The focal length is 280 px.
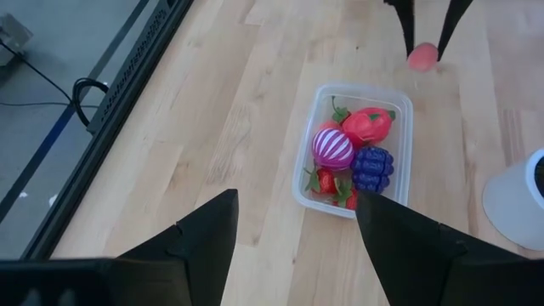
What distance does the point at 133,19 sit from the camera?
6.290ft

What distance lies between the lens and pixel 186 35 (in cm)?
51.0

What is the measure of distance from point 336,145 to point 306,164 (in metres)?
0.041

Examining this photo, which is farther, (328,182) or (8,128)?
(8,128)

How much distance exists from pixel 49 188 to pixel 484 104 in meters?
1.731

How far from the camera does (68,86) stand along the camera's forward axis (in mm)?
1673

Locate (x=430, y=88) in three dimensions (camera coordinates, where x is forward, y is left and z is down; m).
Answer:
(0.408, -0.234, -0.101)

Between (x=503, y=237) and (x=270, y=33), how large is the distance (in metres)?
0.451

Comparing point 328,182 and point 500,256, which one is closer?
point 500,256

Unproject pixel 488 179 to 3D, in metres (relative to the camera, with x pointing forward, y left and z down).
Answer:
(0.338, -0.266, 0.029)

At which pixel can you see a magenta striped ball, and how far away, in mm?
[332,147], 323 mm

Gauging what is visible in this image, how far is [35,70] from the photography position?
1765 mm

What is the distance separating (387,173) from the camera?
0.317 meters

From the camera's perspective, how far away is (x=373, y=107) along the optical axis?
0.365 metres

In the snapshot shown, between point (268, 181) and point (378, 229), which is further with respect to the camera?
point (268, 181)

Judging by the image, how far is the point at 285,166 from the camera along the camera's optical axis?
0.373 metres

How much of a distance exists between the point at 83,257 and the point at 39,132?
5.284 feet

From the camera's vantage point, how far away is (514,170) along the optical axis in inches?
11.34
